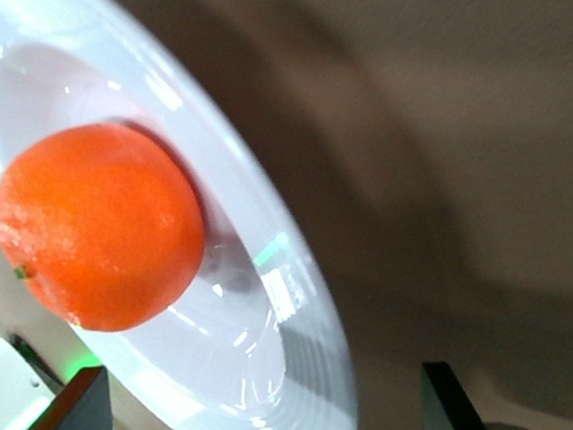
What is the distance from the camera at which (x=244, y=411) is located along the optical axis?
8.29 inches

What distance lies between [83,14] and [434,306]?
0.399 feet

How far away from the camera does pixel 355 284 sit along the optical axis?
172 mm

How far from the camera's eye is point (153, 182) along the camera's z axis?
16.0 centimetres

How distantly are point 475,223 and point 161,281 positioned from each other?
96mm

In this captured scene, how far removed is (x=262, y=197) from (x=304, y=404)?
8.3cm

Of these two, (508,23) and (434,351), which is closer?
(508,23)

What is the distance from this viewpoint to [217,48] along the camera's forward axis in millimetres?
154

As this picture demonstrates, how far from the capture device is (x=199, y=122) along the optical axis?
0.384 ft

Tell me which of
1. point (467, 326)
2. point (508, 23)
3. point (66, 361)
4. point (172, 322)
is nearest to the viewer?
point (508, 23)

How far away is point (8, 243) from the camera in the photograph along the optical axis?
6.38 inches

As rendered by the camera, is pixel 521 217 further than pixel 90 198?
No

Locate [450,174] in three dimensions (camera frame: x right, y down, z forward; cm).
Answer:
(4.0, -1.0, 12.6)

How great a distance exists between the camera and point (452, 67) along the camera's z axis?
0.363 ft

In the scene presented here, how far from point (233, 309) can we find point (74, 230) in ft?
0.242

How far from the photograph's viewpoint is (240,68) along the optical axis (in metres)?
0.153

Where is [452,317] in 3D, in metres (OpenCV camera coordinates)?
(0.047, 0.029, 0.152)

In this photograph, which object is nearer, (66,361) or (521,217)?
(521,217)

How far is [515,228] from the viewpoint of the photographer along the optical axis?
0.123 metres

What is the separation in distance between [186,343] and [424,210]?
13.8cm

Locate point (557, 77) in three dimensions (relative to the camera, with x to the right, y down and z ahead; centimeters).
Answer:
(5.2, -2.6, 9.8)

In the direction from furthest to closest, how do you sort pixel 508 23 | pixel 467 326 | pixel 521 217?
pixel 467 326, pixel 521 217, pixel 508 23

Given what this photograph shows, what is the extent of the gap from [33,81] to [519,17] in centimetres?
15.8
